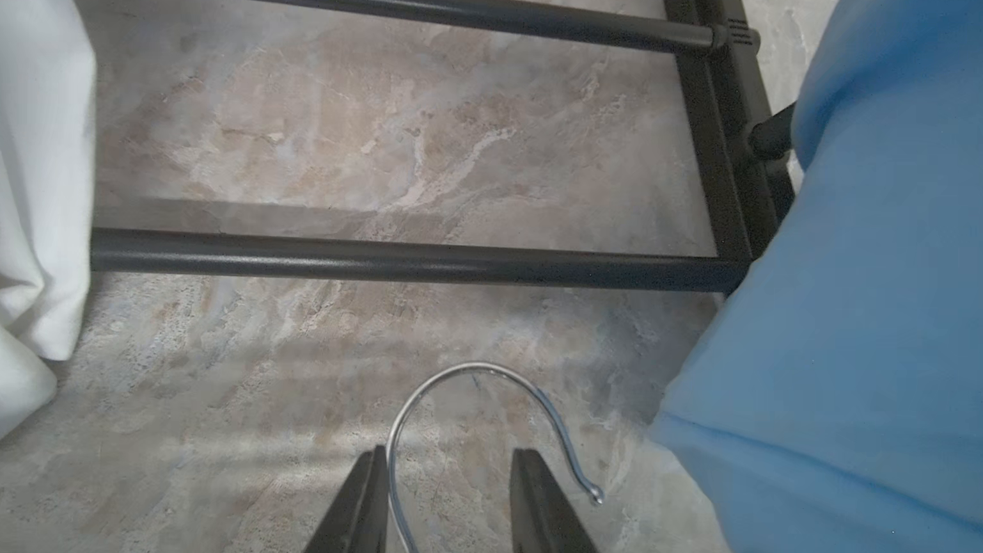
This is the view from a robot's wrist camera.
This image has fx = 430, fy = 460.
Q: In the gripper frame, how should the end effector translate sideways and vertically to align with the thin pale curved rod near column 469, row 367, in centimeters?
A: Right by 0.9 centimeters; down by 8.2 centimeters.
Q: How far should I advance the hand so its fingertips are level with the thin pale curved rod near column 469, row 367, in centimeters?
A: 11.5 centimeters.
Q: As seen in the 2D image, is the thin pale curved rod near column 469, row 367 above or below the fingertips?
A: Above.
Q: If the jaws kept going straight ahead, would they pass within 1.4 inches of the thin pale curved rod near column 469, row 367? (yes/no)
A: No.
